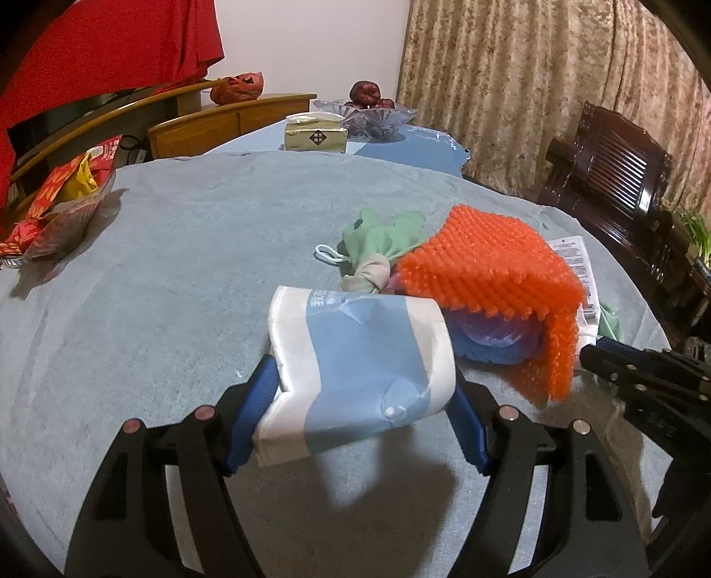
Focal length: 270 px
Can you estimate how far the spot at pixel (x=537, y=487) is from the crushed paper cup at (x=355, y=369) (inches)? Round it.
5
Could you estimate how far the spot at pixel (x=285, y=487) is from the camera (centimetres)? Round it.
11
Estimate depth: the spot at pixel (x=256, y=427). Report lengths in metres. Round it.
0.08
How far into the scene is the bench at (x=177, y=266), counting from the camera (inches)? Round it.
9
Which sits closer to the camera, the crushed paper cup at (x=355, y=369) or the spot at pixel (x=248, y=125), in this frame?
crushed paper cup at (x=355, y=369)
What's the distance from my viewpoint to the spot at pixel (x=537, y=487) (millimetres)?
103
